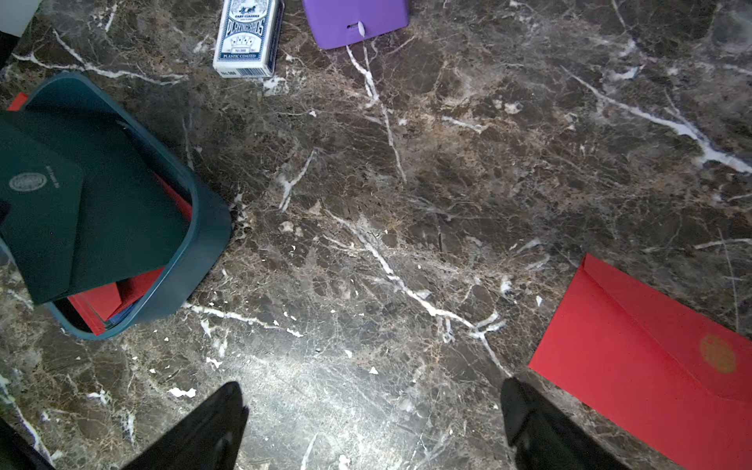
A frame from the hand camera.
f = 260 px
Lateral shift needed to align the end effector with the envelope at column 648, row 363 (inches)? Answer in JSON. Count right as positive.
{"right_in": 9.2}
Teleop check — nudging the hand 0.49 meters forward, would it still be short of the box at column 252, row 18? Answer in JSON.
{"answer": false}
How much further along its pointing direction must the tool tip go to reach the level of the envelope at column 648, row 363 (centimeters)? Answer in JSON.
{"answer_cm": 9.5}
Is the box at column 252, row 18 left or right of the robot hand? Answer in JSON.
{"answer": "left"}
